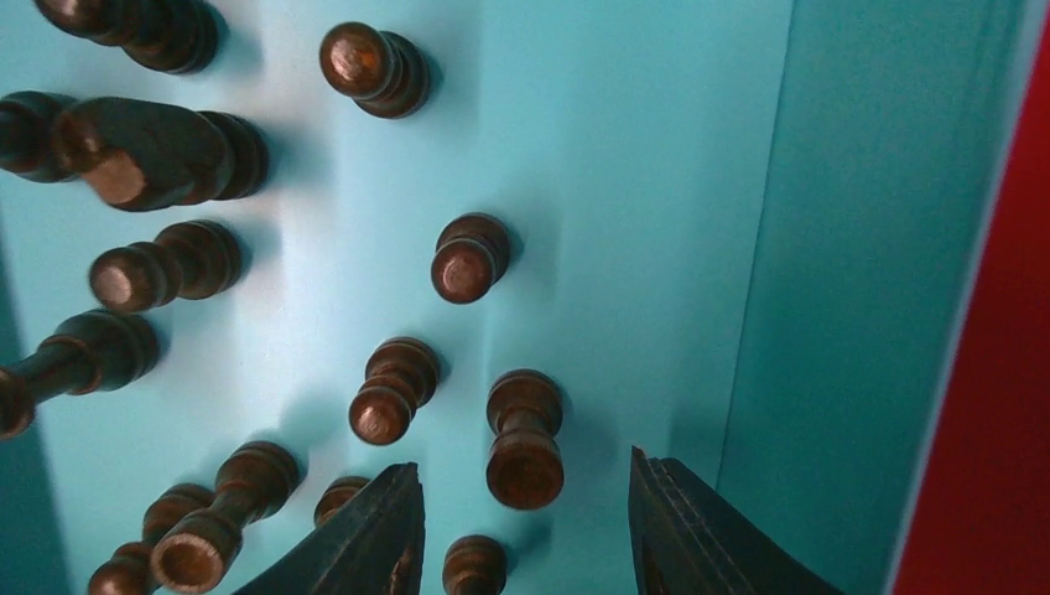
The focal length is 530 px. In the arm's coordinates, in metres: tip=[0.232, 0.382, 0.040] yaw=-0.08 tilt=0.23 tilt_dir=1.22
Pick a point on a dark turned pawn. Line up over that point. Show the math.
Dark turned pawn: pixel (99, 352)
Spot straight below the gripper: (537, 491)
Gap right in the image ≈ -0.086 m
Gap up in the image ≈ 0.023 m
Image right, in the arm's axes = (cos(yaw), sin(yaw)) = (cos(-0.08), sin(-0.08)) = (0.997, -0.080)
Image up, in the arm's axes = (-sin(yaw), cos(yaw)) = (0.080, 0.997)
Move = gap right × image right + gap up × image up = -0.086 × (0.997, -0.080) + 0.023 × (0.080, 0.997) = (-0.084, 0.030) m
New position = tip + move = (0.232, 0.382) + (-0.084, 0.030) = (0.148, 0.412) m
Distance to move = √((-0.084)² + 0.030²) = 0.089 m
Lined up before the move (within 0.02 m)? 0.089 ≥ 0.02, so no
